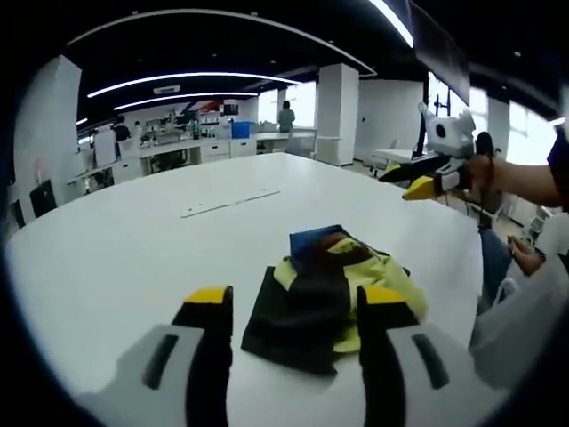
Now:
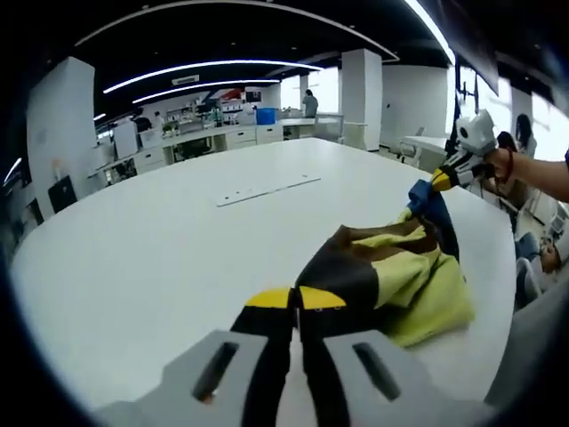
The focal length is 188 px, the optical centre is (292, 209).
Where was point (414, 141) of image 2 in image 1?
[386, 155]
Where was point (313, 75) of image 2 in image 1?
[291, 89]
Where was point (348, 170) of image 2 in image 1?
[310, 183]
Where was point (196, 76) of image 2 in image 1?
[177, 87]
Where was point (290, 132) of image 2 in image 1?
[264, 146]
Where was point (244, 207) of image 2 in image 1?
[206, 218]
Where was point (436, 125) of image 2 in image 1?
[409, 138]
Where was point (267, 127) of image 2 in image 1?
[241, 141]
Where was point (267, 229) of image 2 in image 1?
[222, 238]
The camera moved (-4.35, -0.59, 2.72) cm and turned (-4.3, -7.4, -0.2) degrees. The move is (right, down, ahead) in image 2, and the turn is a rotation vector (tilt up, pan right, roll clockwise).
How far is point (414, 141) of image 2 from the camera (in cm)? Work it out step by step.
Same point in image 1: (386, 155)
Lens distortion: too large to triangulate
Depth: about 180.7 cm
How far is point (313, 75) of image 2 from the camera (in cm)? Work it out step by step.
Same point in image 1: (291, 89)
Lens distortion: too large to triangulate
Depth: about 527.0 cm
